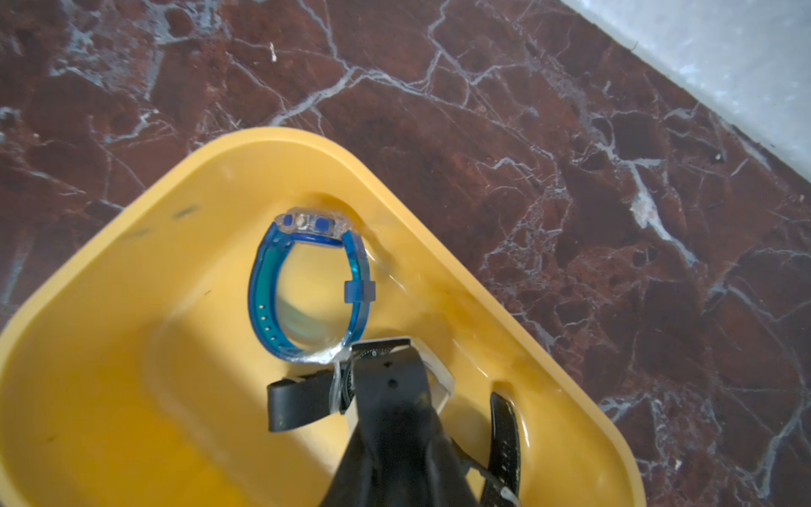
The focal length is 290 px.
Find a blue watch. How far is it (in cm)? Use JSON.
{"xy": [302, 226], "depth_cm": 14.2}
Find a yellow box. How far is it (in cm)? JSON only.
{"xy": [139, 368], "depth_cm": 14.8}
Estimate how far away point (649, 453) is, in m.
0.195
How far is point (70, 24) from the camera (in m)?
0.172
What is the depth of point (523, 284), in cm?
19.4
